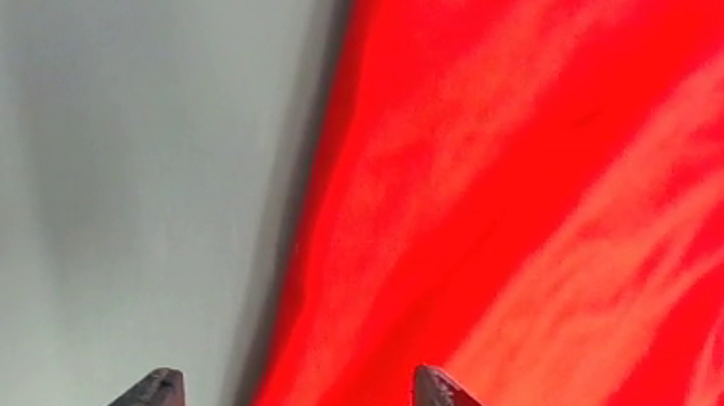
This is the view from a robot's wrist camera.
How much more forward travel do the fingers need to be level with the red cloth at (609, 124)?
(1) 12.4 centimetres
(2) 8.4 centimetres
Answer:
(1) 12.4 centimetres
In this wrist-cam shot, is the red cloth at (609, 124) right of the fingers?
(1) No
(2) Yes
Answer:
(2) Yes
